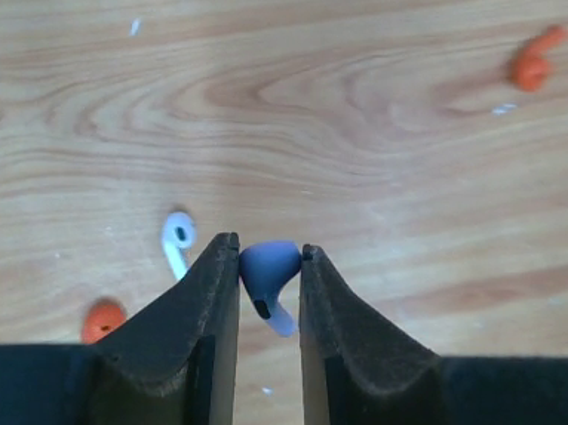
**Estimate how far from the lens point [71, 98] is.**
239 millimetres or so.

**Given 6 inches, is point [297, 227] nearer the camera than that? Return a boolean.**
False

